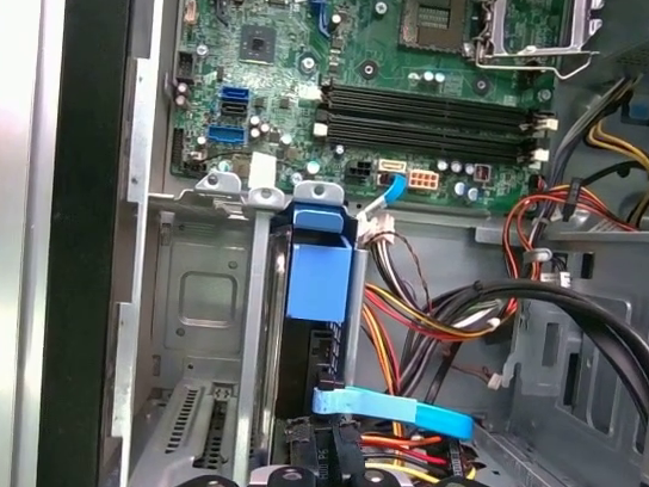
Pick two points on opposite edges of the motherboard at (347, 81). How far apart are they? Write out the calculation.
True size ≈ 24.5 cm
Opposite edges: (176, 68), (551, 98)
Size in pixels = √((551 - 176)² + (98 - 68)²) = 376 px
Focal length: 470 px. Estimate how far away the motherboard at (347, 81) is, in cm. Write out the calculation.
Distance from the camera = focal length · true size / size in pixels = 470 · 24.5 / 376 = 30.6 cm
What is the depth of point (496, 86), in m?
0.310
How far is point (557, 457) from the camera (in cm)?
28.0
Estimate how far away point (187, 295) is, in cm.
32.0
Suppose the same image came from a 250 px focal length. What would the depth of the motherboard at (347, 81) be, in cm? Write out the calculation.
Distance from the camera = focal length · true size / size in pixels = 250 · 24.5 / 376 = 16.3 cm
